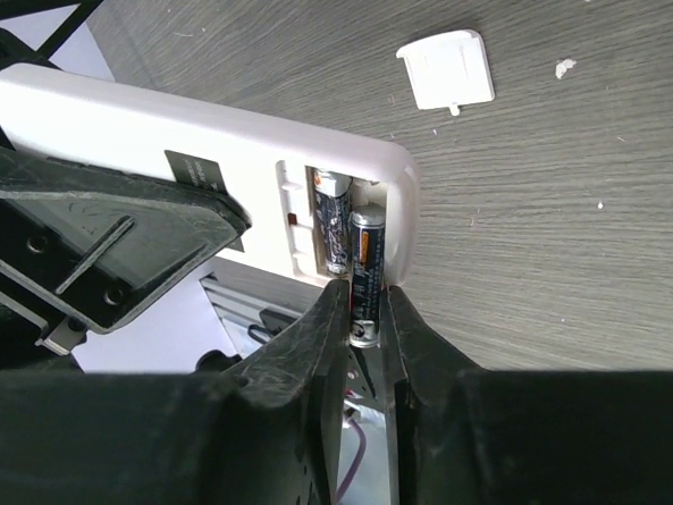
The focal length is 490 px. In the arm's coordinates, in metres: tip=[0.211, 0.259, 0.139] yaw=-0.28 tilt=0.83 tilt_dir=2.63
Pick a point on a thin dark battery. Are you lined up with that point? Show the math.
Thin dark battery: at (369, 215)
Spot straight below the gripper: (575, 147)
Gap right in the picture ≈ 0.002 m
Gap up in the picture ≈ 0.030 m (measured in the arm's xy plane; from this camera angle, the point appears below the landing spot)
Picture right, in the arm's axes = (cos(yaw), sin(yaw)) = (cos(-0.28), sin(-0.28)) = (0.961, -0.276)
Picture up, in the arm's axes = (-sin(yaw), cos(yaw)) = (0.276, 0.961)
Move = gap right × picture right + gap up × picture up = 0.002 × (0.961, -0.276) + 0.030 × (0.276, 0.961) = (0.010, 0.028) m
Target = tip + move = (0.211, 0.259) + (0.010, 0.028) = (0.221, 0.287) m
Length of the move = √(0.010² + 0.028²) = 0.030 m
Lined up (within 0.02 m)? 0.030 ≥ 0.02, so no
